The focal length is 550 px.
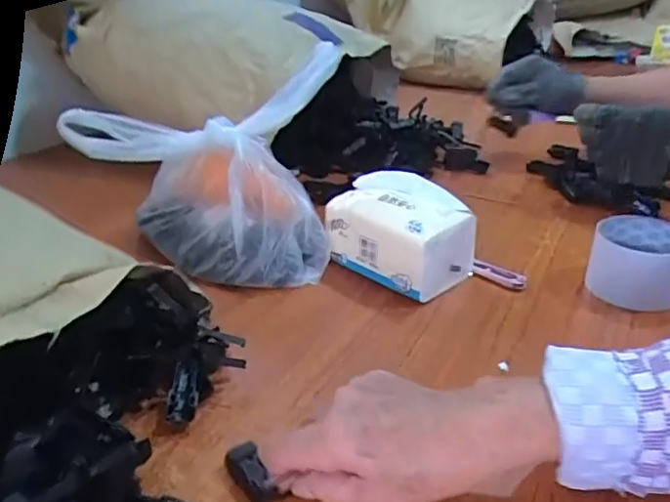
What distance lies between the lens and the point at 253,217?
551 mm

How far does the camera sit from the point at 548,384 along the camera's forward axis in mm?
300

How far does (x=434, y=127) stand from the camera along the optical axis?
89.0 centimetres

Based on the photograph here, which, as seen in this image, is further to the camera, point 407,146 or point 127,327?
point 407,146

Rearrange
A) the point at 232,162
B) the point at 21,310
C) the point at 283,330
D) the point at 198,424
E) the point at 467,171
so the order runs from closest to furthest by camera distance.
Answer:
the point at 21,310
the point at 198,424
the point at 283,330
the point at 232,162
the point at 467,171

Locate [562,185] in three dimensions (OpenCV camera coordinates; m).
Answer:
(0.321, -0.093, 0.781)

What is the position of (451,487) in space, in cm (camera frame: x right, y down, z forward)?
(6.2, 12.6, 29.4)

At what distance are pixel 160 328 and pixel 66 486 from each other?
6.62 inches

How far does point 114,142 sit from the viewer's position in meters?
0.56

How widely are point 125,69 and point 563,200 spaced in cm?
63.2

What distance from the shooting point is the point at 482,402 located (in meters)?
0.30

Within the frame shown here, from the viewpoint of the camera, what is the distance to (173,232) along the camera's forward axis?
59.9 cm

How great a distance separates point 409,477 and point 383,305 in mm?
245

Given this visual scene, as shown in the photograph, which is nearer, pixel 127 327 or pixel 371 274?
pixel 127 327

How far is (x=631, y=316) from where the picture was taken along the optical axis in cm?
50.1

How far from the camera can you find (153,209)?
2.038 feet

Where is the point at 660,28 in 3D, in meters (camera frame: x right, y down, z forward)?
(0.868, -0.592, 1.470)

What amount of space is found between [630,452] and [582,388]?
1.51 inches

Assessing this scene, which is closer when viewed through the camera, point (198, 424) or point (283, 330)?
point (198, 424)

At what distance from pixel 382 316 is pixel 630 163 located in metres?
0.36

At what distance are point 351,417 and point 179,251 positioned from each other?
1.113 ft

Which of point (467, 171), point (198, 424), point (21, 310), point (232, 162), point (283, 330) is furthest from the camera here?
point (467, 171)

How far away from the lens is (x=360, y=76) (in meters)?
1.00
